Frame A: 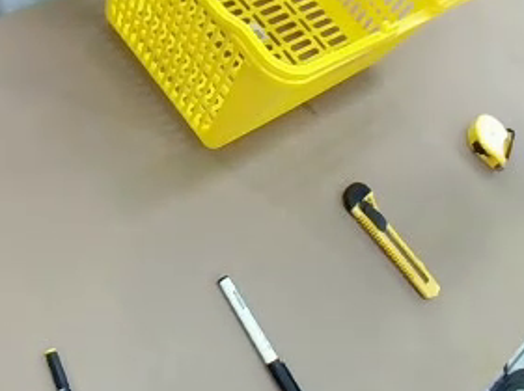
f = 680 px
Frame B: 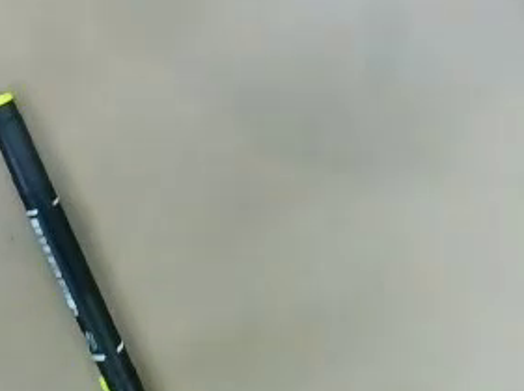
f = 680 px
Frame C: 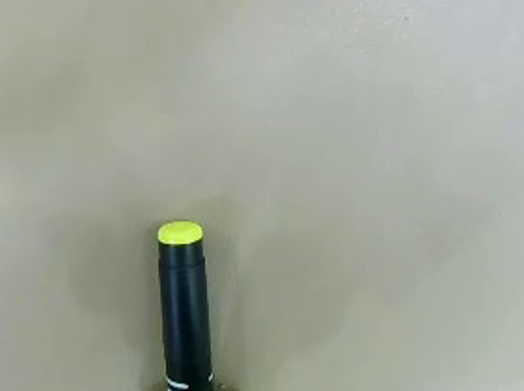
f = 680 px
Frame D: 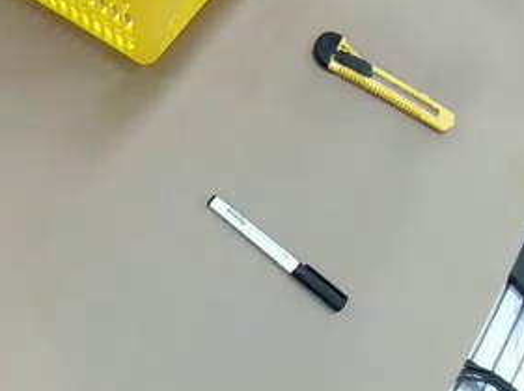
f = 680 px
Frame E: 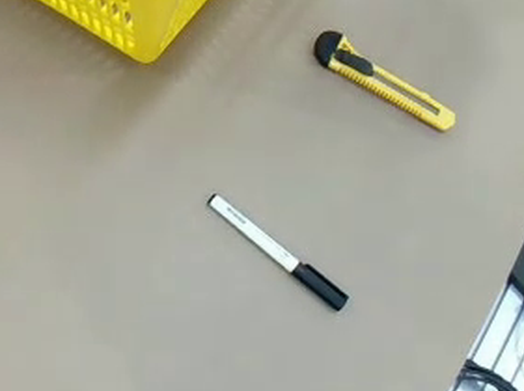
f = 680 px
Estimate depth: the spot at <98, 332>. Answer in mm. 492
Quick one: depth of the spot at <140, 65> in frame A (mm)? 671
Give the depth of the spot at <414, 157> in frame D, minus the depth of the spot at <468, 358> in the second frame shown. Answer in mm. 363
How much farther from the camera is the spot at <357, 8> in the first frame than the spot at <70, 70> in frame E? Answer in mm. 238
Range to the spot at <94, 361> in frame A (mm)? 527
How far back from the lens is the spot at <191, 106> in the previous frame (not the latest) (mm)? 568
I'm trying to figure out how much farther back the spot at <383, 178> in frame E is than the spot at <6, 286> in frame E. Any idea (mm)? 97
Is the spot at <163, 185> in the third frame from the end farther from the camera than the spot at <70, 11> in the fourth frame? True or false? false
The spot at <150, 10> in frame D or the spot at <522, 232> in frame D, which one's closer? spot at <150, 10> in frame D
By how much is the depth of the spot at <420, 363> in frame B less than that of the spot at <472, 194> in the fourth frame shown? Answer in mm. 368
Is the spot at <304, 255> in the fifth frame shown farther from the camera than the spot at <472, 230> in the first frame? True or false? false
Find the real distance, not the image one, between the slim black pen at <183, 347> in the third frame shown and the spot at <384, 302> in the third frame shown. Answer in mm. 47
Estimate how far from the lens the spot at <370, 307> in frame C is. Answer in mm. 151
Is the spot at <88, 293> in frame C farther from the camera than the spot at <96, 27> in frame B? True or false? false
